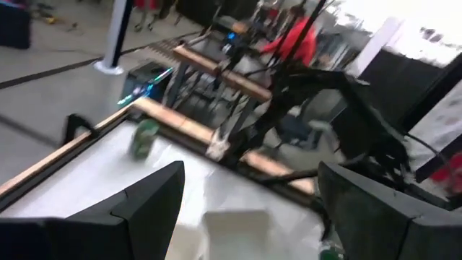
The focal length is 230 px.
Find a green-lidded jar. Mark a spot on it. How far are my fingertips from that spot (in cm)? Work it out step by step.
Where the fingertips would meet: at (254, 172), depth ≈ 11.0 cm
Green-lidded jar: at (145, 134), depth ≈ 58.5 cm
Forward = object depth − fingertip depth = 58.5 − 11.0 = 47.5 cm
Right of the fingertips ≈ -22.8 cm
Down from the fingertips ≈ -1.2 cm
Distance = √(forward² + right² + down²) = √(47.5² + (-22.8)² + (-1.2)²) = 52.7 cm
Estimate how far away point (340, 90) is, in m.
0.52
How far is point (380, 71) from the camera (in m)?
3.62
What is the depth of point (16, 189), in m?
0.43
